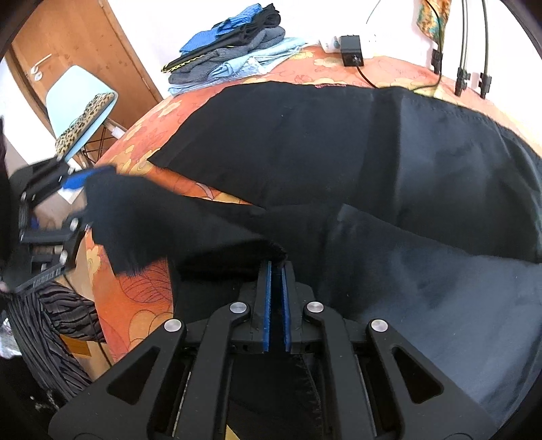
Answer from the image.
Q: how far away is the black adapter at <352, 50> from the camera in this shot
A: In camera coordinates, the black adapter at <352, 50> has a depth of 0.242m.
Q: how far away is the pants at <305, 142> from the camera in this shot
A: In camera coordinates, the pants at <305, 142> has a depth of 0.199m.
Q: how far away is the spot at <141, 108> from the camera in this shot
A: In camera coordinates, the spot at <141, 108> has a depth of 1.212m.
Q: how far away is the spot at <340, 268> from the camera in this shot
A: In camera coordinates, the spot at <340, 268> has a depth of 0.111m.
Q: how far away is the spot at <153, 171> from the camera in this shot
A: In camera coordinates, the spot at <153, 171> has a depth of 0.252m.
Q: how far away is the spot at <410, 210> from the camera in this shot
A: In camera coordinates, the spot at <410, 210> has a depth of 0.132m.
